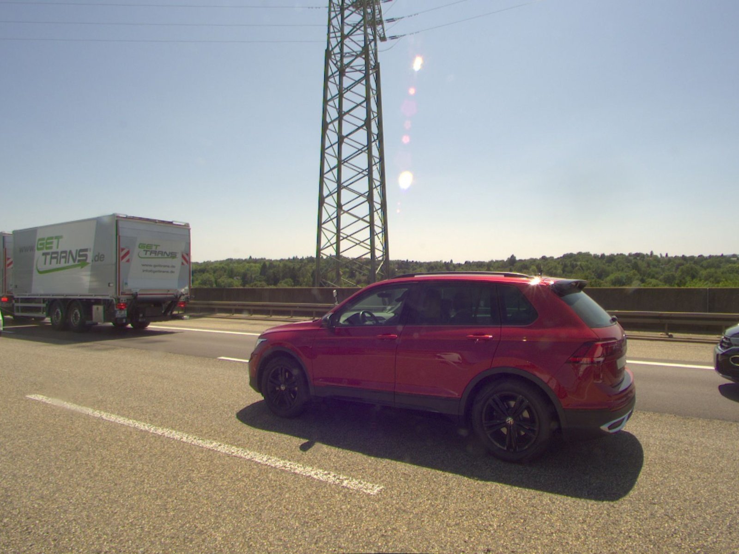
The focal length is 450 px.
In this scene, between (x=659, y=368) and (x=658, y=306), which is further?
(x=658, y=306)

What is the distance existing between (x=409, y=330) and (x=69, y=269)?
15488 millimetres

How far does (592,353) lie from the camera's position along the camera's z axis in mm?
3602

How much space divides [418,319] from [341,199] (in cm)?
5017

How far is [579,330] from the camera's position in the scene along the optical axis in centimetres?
370

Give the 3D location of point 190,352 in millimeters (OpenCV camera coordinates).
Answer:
(-4197, 1699, 10792)

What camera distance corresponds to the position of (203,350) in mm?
11055

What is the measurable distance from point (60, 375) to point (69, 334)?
7.70 metres

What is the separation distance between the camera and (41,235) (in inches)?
669

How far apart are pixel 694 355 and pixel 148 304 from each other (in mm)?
16136

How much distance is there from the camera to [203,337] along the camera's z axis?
45.8 ft

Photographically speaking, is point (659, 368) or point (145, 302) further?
point (145, 302)

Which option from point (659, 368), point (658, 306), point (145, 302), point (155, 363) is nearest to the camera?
point (659, 368)

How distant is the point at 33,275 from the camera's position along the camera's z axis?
56.8 feet

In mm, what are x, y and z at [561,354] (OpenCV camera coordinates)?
(1573, 611, 3651)

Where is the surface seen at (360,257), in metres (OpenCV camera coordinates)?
(-0.85, -1.97, 47.01)

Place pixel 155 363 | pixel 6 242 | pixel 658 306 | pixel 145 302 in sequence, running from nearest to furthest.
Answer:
pixel 155 363 → pixel 658 306 → pixel 145 302 → pixel 6 242

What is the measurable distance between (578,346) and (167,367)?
298 inches

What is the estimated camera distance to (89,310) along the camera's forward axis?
15.4m

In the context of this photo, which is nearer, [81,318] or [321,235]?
[81,318]

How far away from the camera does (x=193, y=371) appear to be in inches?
330

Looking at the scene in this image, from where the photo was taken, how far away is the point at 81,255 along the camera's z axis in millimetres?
15324

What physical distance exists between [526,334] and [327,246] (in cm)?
4456
